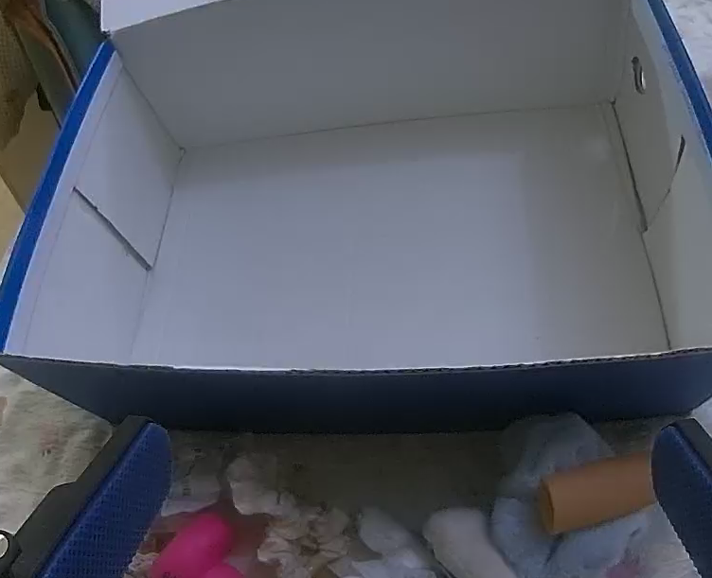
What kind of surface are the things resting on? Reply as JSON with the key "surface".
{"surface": "pale patterned cloth"}

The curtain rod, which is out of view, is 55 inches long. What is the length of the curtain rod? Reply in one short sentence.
The curtain rod is 55 inches long.

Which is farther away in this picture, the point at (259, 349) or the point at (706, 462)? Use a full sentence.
Measured from the camera, the farther of the point at (259, 349) and the point at (706, 462) is the point at (259, 349).

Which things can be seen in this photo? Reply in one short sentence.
There is an open box with a white interior, a brown tube, a fluffy blue-grey item, a bright pink object, some crumpled pale items and two blue gripper fingers.

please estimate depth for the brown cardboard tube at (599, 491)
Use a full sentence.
In camera coordinates, the brown cardboard tube at (599, 491) has a depth of 19.2cm.

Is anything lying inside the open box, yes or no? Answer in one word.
No

